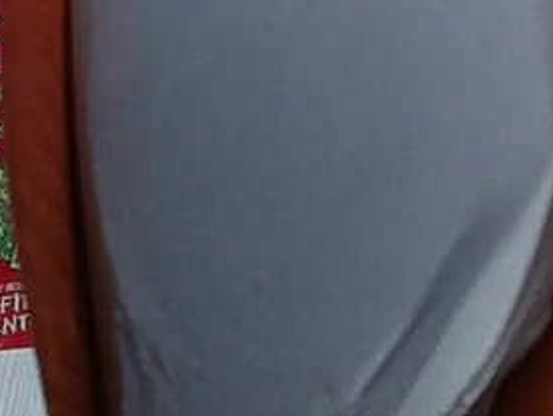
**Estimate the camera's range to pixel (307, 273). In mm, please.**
60

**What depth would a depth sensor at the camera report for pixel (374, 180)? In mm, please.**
58

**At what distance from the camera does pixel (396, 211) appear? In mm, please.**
58

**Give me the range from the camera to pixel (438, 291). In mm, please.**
59

